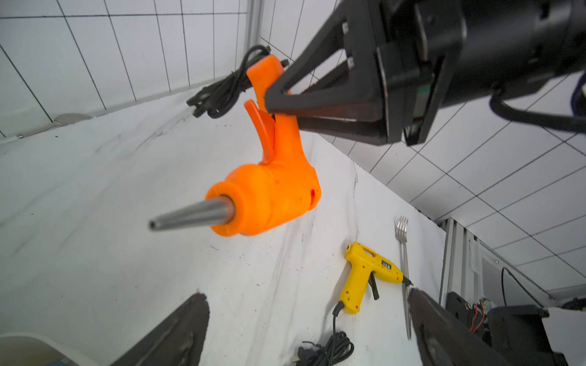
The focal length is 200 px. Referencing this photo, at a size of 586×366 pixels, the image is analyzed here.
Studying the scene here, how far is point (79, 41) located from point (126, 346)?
0.420 m

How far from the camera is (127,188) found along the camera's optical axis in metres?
0.314

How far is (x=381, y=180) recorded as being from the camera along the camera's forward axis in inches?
23.19

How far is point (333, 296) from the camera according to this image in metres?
0.327

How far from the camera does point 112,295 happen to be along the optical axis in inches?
9.51

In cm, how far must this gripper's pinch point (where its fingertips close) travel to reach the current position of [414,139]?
11.5

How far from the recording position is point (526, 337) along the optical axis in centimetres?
24.8

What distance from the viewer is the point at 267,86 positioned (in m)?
0.154

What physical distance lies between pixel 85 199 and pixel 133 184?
0.055 meters

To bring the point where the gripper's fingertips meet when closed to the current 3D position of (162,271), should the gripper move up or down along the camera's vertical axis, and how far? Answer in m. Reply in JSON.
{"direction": "down", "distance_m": 0.058}

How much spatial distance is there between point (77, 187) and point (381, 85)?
0.411 meters

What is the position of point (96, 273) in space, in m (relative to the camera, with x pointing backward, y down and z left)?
(-0.248, 0.101, 0.250)

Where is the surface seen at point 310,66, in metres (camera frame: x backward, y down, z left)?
(-0.131, -0.070, -0.005)

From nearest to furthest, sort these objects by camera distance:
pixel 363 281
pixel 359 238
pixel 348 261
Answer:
pixel 363 281 → pixel 348 261 → pixel 359 238

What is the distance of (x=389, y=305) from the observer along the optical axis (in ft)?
1.150

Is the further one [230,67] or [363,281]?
[230,67]

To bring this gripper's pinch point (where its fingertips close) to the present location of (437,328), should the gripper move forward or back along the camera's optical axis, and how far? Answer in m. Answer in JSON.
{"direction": "back", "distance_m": 0.023}

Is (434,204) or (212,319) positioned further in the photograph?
(434,204)

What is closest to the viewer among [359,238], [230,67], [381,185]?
[359,238]

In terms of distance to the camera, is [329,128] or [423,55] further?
[329,128]

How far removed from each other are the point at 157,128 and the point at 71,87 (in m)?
0.132

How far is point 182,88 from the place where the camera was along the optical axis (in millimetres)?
493

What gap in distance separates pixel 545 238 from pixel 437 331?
1.982ft

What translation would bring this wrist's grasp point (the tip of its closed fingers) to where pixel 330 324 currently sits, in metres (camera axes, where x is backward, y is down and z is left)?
(-0.209, 0.144, -0.041)

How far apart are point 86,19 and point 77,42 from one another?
0.118ft

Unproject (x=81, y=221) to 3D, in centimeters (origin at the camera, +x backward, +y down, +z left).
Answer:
(-27.1, 4.7, 29.4)

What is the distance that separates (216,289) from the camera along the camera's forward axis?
0.918 ft
